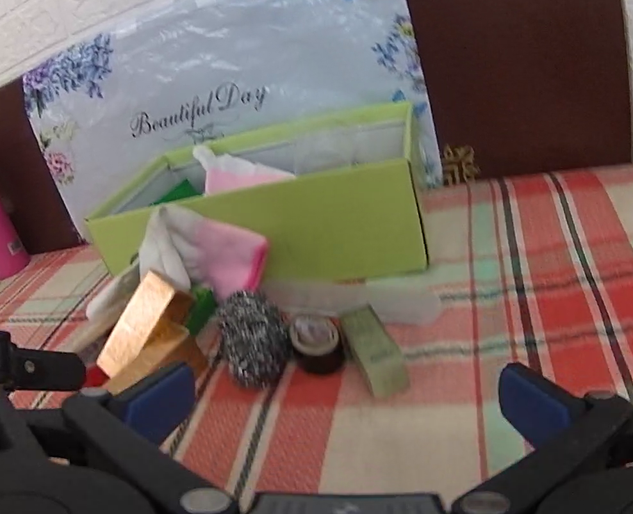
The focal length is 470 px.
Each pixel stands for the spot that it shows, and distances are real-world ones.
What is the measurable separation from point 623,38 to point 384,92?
24.7 centimetres

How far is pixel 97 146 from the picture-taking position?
1.740 feet

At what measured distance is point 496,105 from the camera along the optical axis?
0.417 metres

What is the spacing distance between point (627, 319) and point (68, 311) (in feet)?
1.587

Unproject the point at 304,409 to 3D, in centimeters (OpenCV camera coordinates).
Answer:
(-0.8, 8.7, 26.2)

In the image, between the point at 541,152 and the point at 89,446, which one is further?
the point at 541,152

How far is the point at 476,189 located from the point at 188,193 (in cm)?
29.5

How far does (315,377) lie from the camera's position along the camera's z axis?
0.283m

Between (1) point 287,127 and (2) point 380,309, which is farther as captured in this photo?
(1) point 287,127

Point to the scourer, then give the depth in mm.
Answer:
(254,340), 281 mm

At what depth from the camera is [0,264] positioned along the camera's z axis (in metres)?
0.600

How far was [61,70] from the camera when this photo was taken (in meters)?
0.490

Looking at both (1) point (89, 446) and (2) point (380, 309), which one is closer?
(1) point (89, 446)

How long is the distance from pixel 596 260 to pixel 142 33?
0.483 meters

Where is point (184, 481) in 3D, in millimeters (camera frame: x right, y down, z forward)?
(-20, 33, 62)

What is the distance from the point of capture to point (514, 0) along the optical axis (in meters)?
0.363

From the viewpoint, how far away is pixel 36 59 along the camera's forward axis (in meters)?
0.515

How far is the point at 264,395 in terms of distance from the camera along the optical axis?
280 millimetres
